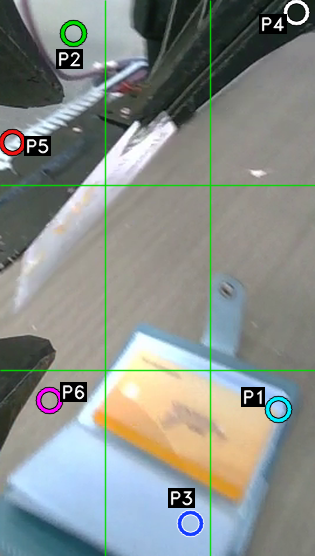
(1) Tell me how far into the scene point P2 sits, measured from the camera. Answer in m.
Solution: 0.700 m
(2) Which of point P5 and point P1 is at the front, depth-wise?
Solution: Point P1
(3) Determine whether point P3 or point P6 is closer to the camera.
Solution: Point P3
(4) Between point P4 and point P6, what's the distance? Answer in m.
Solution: 0.239 m
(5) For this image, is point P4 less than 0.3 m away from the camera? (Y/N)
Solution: Y
